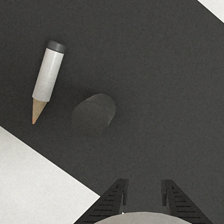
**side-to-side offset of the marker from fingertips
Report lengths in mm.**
left: 96 millimetres

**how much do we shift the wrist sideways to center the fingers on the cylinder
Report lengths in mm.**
left: 44 millimetres

